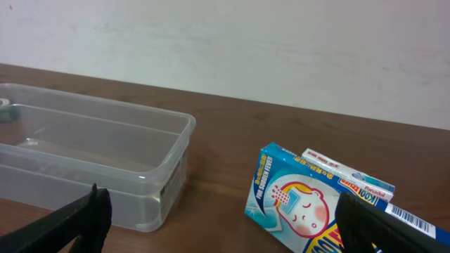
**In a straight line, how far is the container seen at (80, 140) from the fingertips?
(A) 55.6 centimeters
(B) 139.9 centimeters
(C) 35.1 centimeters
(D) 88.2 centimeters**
C

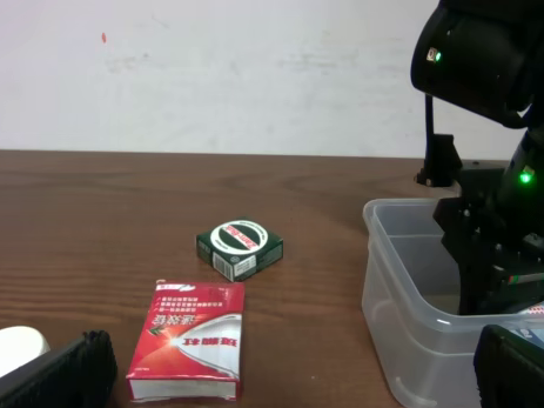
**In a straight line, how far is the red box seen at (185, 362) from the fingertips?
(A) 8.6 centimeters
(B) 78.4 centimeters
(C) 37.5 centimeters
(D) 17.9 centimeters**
D

